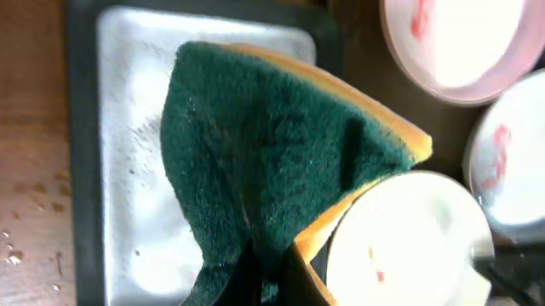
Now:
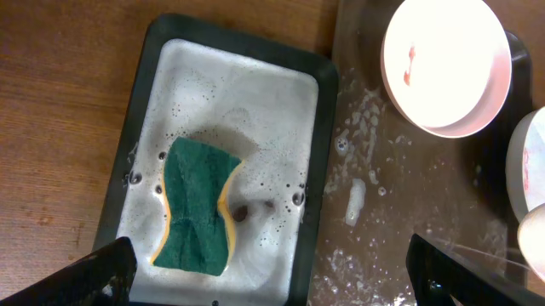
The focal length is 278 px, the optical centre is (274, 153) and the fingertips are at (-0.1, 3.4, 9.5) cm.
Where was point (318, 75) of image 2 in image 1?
[314, 31]
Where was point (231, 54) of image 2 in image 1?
[195, 18]
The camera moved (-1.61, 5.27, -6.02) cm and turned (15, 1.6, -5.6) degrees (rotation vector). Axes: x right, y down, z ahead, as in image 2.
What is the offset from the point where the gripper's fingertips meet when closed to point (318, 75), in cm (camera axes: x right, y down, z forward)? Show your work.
Same point in image 1: (314, 31)
Lens distortion: small
Without the rotation = (314, 31) rotated by (-15, -1.6, 5.6) degrees = (311, 114)
Shift in y = 114 − 75 = 39 px
Pixels from centre = 114 − 153 = -39 px
Depth = (focal length × move down − pixels from centre × move ahead) / shift = (278 × 5.27 − (-39) × (-6.02)) / 39 = (1465.06 − 234.78) / 39 = 1230.28 / 39 = 31.5 cm
Right of the camera ≈ 5.2 cm
Down from the camera ≈ -8.9 cm
From the fingertips = (right, down, depth) − fingertips = (5.2, -8.9, 31.5) − (-0.1, 3.4, 9.5) = (5.3, -12.3, 22.0) cm
Between the fingers? no
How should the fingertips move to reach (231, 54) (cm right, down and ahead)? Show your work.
Same point in image 1: (195, 18)
Lens distortion: small
Without the rotation = (195, 18) rotated by (-15, -1.6, 5.6) degrees = (203, 92)
Shift in y = 92 − 54 = 38 px
Pixels from centre = 92 − 153 = -61 px
Depth = (focal length × move down − pixels from centre × move ahead) / shift = (278 × 5.27 − (-61) × (-6.02)) / 38 = (1465.06 − 367.22) / 38 = 1097.84 / 38 = 28.9 cm
Right of the camera = (x − centre x) × depth / focal length = (231 − 274) × 28.9 / 278 = -4.5 cm
Down from the camera = (y − centre y) × depth / focal length = (54 − 153) × 28.9 / 278 = -10.3 cm
From the fingertips = (right, down, depth) − fingertips = (-4.5, -10.3, 28.9) − (-0.1, 3.4, 9.5) = (-4.4, -13.7, 19.4) cm
Between the fingers? no
